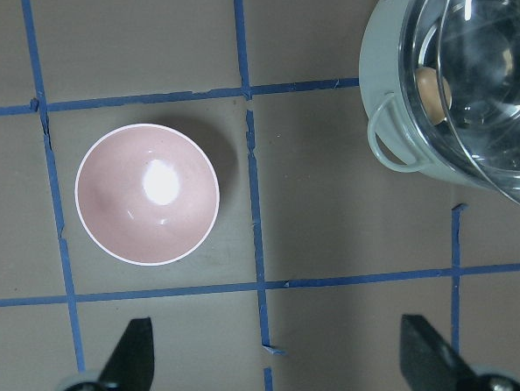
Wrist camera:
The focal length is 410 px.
**Question:** What does the arm have to do, in the gripper's frame, to bring its fingertips to the egg? A rough figure will do. Spell it out.
**Answer:** sixteen centimetres to the right, thirteen centimetres up and twenty-four centimetres forward

**Question:** the bowl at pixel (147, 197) less than 22 centimetres from the end effector fingertips
Return a boolean.
**Answer:** false

